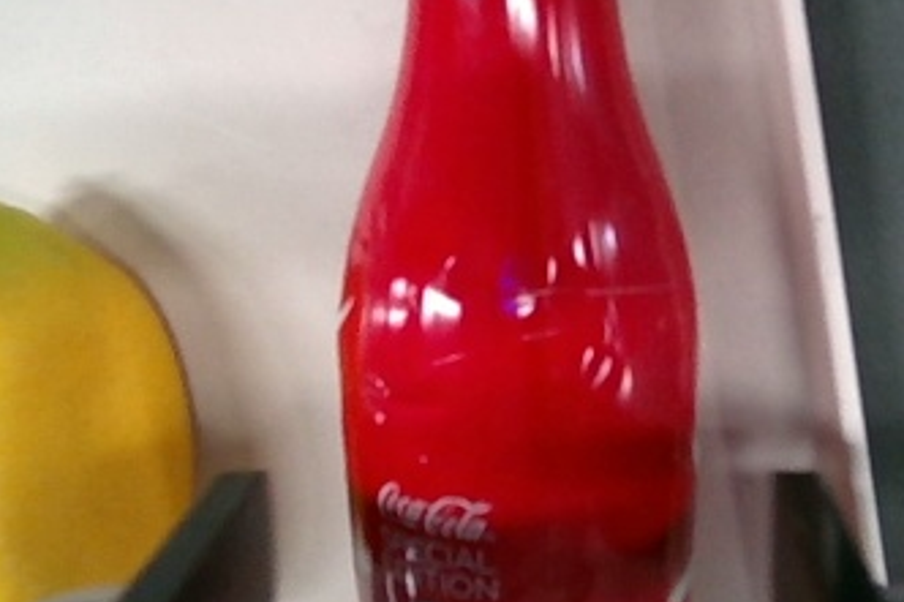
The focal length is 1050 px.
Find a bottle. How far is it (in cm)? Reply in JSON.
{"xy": [515, 330], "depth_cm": 13.0}
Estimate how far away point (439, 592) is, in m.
0.137
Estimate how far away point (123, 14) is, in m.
0.196
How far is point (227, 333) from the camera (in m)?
0.200
